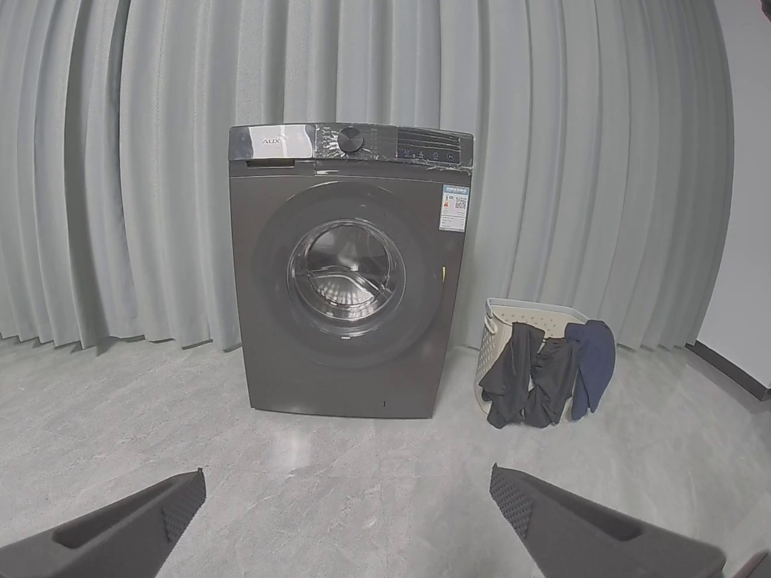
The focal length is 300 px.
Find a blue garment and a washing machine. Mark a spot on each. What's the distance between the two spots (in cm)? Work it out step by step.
Blue garment: at (597, 342), depth ≈ 77.3 cm
Washing machine: at (348, 214), depth ≈ 71.0 cm
Difference across the image ≈ 84.4 cm
Depth difference = 77.3 - 71.0 = 6.3 cm
Straight-line distance = √(difference across the image² + depth difference²) = √(84.4² + 6.3²) = 84.6 cm
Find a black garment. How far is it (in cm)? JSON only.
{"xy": [507, 379], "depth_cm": 83.6}
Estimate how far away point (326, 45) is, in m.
0.923
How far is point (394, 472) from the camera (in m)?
0.764
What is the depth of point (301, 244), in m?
0.750
